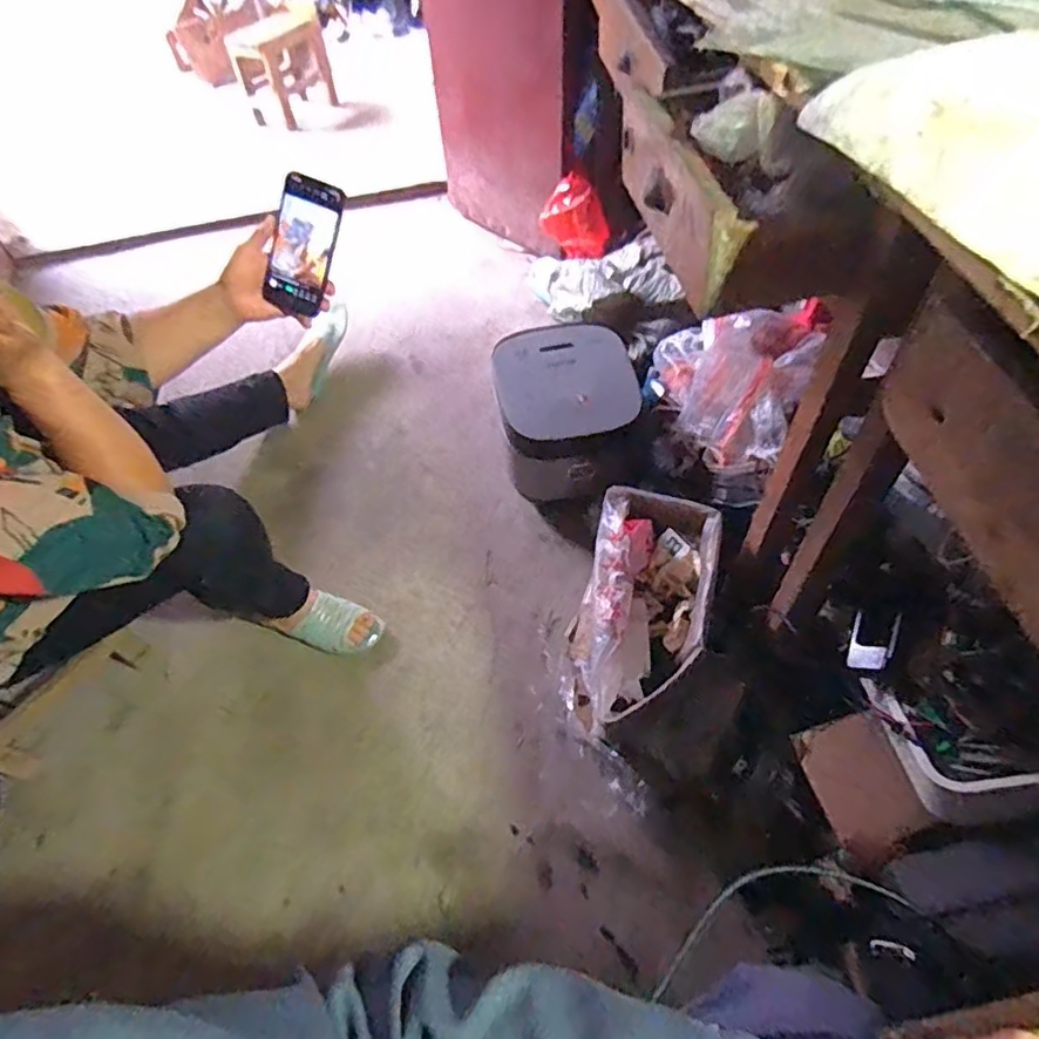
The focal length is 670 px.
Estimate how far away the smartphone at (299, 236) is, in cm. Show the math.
Edge pixels: (318, 179), (290, 315)
Actual span across the view ≈ 17.6 cm
Span in pixels = √((318 - 290)² + (315 - 179)²) = 139 px
Distance from the camera = focal length · actual span / span in pixels = 670 · 17.6 / 139 = 84.8 cm
